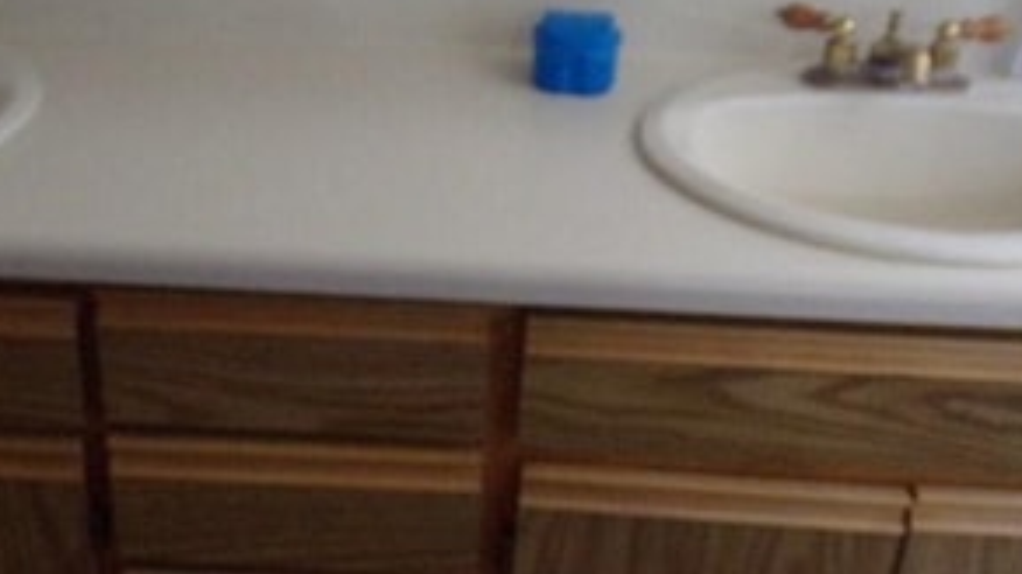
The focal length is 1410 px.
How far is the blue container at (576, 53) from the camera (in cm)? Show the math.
Edges: (531, 52), (621, 52)
Actual size ≈ 9.4 cm
Size in the image = 621 - 531 = 90 px
Depth = focal length * actual size / size in the image = 1410 * 9.4 / 90 = 147.3 cm
